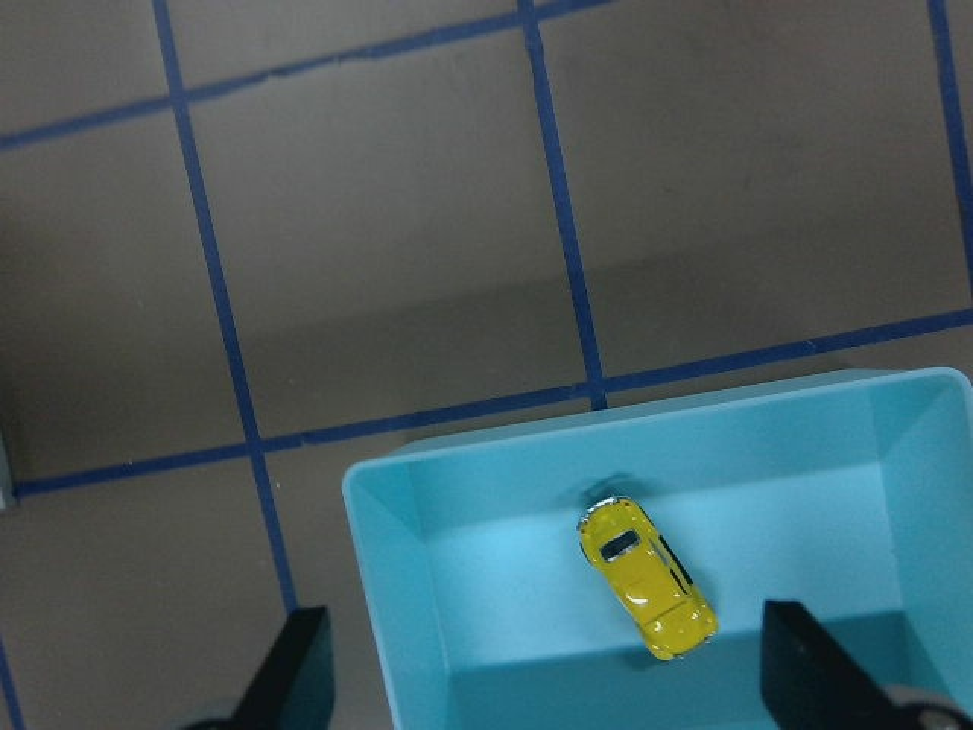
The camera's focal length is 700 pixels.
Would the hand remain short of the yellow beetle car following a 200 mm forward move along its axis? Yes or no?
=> Yes
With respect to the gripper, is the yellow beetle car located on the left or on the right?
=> right
